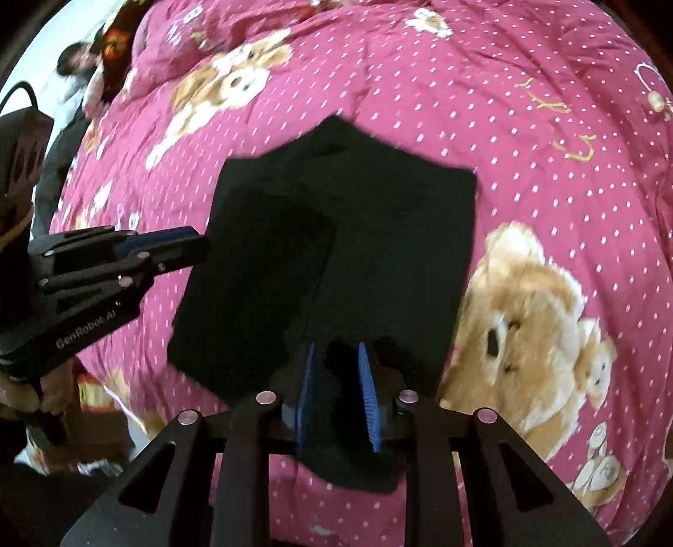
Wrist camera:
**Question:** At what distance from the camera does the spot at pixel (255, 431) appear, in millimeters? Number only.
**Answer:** 62

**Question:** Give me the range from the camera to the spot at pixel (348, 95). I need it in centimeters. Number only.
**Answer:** 17.7

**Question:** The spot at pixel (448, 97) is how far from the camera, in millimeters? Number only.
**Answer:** 157

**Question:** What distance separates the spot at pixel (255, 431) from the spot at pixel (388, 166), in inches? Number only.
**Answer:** 6.1

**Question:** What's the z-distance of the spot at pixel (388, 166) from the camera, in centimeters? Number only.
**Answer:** 14.9

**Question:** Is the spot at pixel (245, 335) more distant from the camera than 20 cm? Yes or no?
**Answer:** No.

